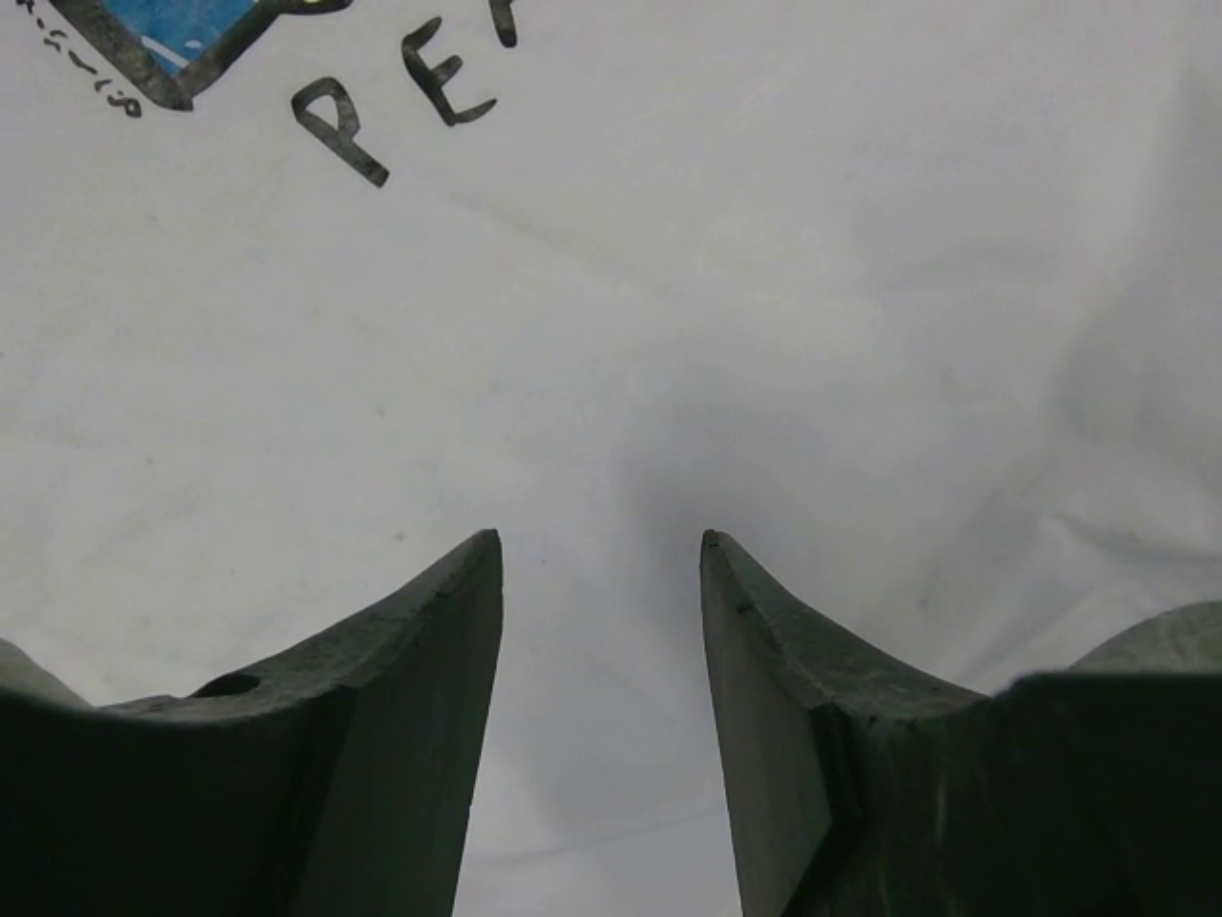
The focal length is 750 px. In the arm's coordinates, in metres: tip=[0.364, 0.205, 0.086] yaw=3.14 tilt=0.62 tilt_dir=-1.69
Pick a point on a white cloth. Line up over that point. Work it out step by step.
White cloth: at (842, 285)
Where the gripper would land: (590, 455)
Error right in the image ≈ 0.072 m
Error up in the image ≈ 0.048 m
Image right, in the arm's axes = (cos(yaw), sin(yaw)) = (cos(3.14), sin(3.14)) = (-1.000, 0.002)
Image up, in the arm's axes = (-sin(yaw), cos(yaw)) = (-0.002, -1.000)
Move = error right × image right + error up × image up = 0.072 × (-1.000, 0.002) + 0.048 × (-0.002, -1.000) = (-0.072, -0.048) m
Goal = tip + move = (0.364, 0.205) + (-0.072, -0.048) = (0.292, 0.157) m
Length of the move = √((-0.072)² + (-0.048)²) = 0.087 m
Already lined up (within 0.02 m)? 0.087 ≥ 0.02, so no
